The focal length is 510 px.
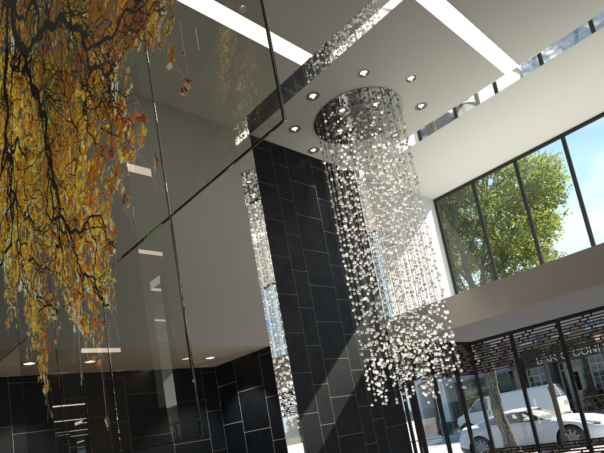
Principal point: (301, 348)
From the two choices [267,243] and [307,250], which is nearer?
[267,243]

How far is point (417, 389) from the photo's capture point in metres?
8.69

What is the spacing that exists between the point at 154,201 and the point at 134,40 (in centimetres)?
48

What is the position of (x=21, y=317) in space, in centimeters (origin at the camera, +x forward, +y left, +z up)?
(222, 122, 14)

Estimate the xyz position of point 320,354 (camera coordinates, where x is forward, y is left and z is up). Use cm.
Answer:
(725, -26, -8)

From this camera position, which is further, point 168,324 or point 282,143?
point 282,143

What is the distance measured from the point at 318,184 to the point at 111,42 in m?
6.91

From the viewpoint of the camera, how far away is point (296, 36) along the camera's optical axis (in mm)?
5678

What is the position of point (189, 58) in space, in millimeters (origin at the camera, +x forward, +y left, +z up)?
(1230, 272, 701)

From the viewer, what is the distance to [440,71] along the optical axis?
6.70m

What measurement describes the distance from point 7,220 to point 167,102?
1448 mm

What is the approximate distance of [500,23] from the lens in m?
6.04

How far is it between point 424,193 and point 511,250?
211cm

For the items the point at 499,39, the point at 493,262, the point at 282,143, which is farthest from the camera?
the point at 493,262

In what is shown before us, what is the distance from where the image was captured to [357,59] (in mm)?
6219

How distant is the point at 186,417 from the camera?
49.8 inches

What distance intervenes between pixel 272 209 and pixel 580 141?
222 inches

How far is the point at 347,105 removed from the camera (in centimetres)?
707

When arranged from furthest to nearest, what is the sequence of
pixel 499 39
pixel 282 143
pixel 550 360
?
pixel 550 360 > pixel 282 143 > pixel 499 39

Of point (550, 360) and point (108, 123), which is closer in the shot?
point (108, 123)

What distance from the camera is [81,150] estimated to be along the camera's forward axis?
171 cm

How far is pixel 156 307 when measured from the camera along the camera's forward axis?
4.47 feet

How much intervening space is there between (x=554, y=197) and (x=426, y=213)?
7.80 feet
